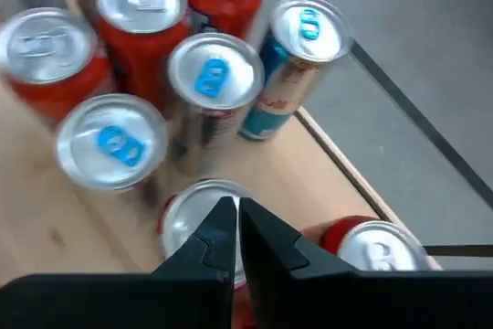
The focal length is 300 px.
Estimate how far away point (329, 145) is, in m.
0.352
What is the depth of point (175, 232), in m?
0.148
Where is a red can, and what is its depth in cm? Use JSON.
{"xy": [50, 58], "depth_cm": 17.3}
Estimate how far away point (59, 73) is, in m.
0.171
